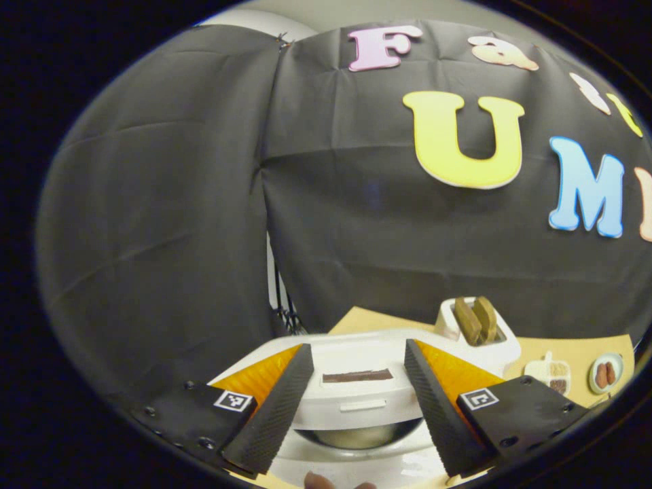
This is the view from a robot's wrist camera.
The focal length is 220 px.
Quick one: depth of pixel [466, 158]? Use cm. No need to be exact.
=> 45
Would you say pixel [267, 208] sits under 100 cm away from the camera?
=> yes
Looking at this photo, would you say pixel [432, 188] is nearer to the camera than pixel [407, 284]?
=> yes
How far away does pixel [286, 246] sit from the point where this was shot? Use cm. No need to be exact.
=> 89
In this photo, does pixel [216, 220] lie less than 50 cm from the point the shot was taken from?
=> no
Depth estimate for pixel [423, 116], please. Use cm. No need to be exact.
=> 47
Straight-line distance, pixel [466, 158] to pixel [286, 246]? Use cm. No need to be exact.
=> 75
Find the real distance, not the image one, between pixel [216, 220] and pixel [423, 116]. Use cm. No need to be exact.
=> 75
